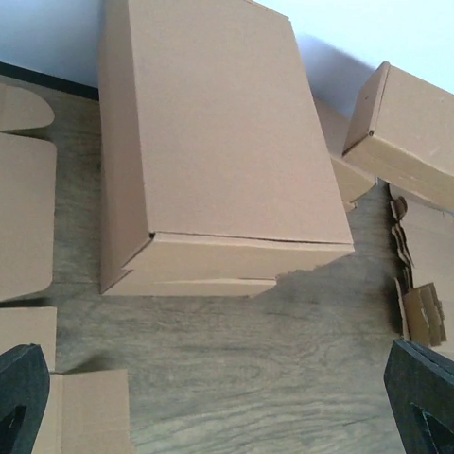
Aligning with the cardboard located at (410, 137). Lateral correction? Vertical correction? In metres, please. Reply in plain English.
Go 0.189 metres to the right and 0.003 metres up.
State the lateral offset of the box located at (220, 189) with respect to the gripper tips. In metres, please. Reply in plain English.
It comes to 0.003 metres to the right.
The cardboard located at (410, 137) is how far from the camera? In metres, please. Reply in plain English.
Estimated at 0.358 metres.
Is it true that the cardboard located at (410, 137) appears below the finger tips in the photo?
No.
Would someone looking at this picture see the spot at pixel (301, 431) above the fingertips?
No.
